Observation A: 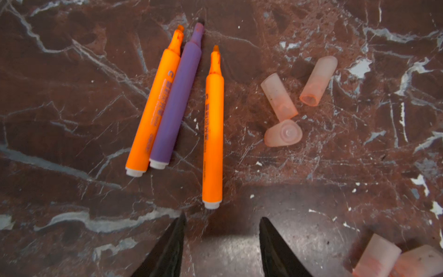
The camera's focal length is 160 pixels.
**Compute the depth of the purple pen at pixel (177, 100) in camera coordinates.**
12.7 cm

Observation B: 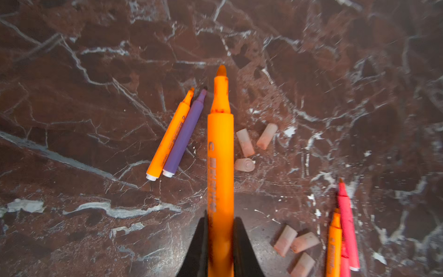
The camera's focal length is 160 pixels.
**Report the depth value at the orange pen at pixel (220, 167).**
8.6 cm

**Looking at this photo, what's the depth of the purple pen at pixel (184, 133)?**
20.3 cm

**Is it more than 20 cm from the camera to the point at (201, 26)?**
yes

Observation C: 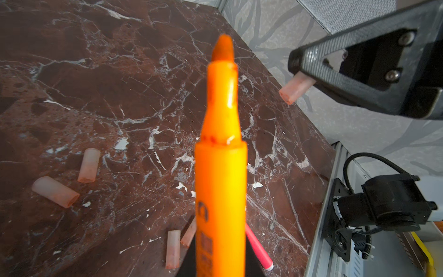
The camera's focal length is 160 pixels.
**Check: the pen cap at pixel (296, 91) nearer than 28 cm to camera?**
yes

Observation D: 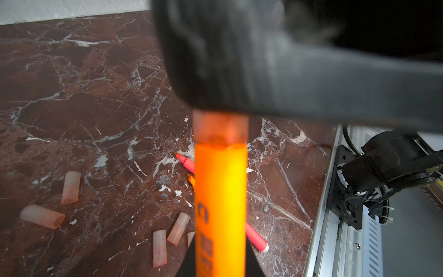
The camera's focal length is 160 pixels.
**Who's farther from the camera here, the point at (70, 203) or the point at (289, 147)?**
the point at (289, 147)

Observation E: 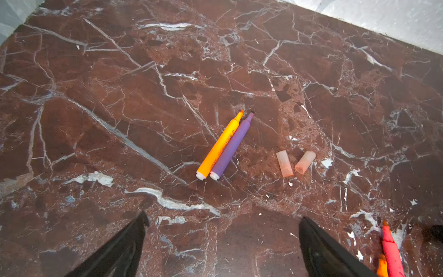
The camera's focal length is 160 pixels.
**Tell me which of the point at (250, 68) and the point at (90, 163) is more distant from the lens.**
the point at (250, 68)

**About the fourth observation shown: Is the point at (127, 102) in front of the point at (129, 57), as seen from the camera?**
yes

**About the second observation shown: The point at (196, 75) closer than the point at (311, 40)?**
yes

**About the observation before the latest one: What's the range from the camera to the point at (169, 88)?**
36.5 cm

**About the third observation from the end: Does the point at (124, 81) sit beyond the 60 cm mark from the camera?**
no

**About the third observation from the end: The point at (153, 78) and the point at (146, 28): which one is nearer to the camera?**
the point at (153, 78)

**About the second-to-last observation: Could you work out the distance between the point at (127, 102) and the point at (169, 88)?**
9.3 cm

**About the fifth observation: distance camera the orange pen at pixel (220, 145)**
23.0 cm

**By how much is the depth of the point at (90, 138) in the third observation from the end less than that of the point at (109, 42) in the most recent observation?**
6.6 cm

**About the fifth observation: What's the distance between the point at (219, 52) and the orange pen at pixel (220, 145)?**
18.3 cm

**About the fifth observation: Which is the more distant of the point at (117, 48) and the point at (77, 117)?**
the point at (117, 48)

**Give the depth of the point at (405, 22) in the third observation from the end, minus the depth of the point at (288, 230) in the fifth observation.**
-11.9 cm

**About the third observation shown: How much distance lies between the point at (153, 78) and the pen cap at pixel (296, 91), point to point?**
27.6 cm

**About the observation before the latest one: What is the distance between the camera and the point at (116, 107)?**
29.7 cm

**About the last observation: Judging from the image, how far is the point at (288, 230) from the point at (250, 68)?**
26.2 cm

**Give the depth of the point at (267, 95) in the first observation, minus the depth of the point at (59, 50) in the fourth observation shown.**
-19.6 cm

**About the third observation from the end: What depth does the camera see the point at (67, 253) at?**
15.4 cm

